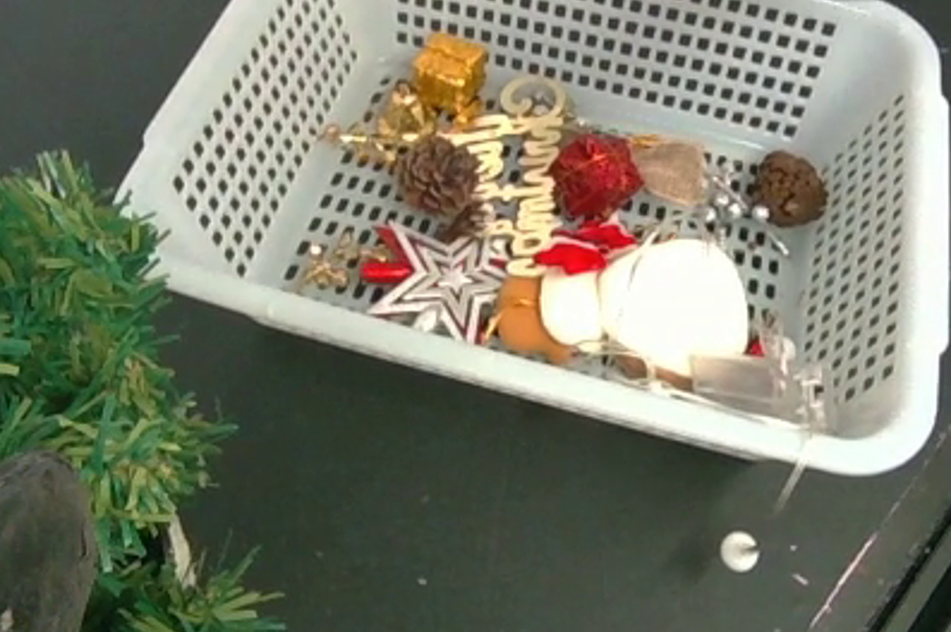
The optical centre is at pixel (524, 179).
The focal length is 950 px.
<question>Express the location of the pine cone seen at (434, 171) relative to the camera as a 3D vector in millimetres, with the axes being x right, y down, z forward.</question>
<answer>(-47, -4, 493)</answer>
